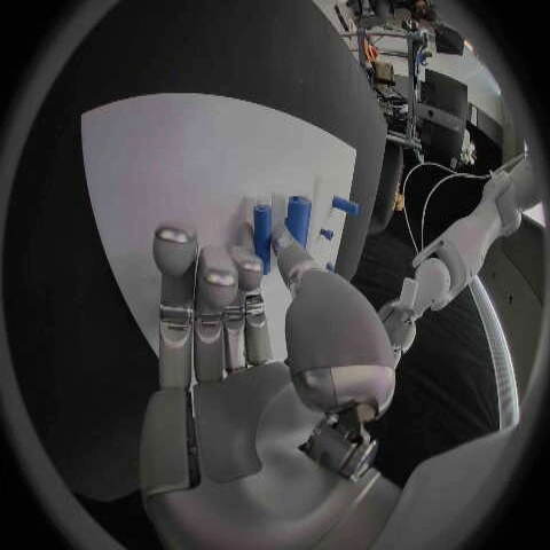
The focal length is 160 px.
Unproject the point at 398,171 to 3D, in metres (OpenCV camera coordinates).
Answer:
(1.085, -0.701, 0.926)

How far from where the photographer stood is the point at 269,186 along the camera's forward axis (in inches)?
5.40

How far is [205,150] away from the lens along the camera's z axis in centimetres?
8.7

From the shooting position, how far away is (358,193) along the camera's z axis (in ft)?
1.105

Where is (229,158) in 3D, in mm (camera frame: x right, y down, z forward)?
(-30, -70, 101)

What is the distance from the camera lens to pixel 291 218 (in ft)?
0.465

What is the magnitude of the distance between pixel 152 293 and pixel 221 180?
8.6 cm

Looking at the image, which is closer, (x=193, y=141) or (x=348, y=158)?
(x=193, y=141)

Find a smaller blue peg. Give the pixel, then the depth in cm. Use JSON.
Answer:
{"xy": [261, 233], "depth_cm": 12.5}

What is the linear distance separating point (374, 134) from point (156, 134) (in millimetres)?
498

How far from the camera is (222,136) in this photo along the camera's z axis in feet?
0.298

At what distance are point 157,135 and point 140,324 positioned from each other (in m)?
0.108

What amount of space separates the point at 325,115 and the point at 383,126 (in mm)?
434

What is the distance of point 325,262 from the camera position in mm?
307

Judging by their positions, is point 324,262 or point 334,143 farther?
point 324,262

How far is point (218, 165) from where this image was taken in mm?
98

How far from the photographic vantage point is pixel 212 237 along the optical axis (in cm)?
11.7

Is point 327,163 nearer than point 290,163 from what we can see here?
No
